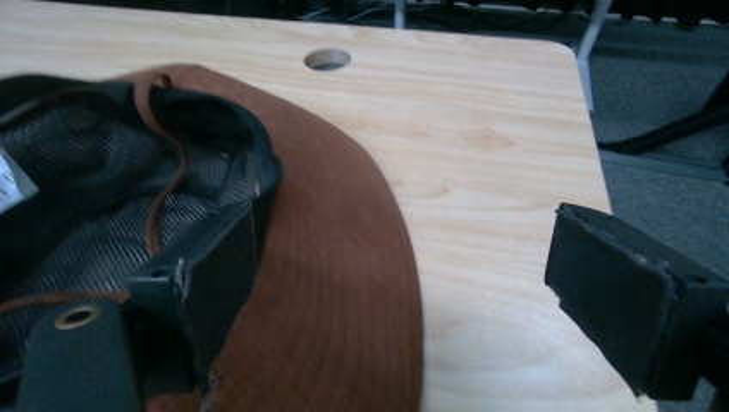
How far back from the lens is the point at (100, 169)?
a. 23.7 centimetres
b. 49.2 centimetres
a.
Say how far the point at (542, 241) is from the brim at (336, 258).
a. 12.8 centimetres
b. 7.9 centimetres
a.
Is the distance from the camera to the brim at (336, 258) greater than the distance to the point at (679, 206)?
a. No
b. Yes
a.
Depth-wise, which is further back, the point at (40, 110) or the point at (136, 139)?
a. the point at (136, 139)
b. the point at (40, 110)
a.
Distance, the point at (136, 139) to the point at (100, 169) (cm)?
2.8 centimetres
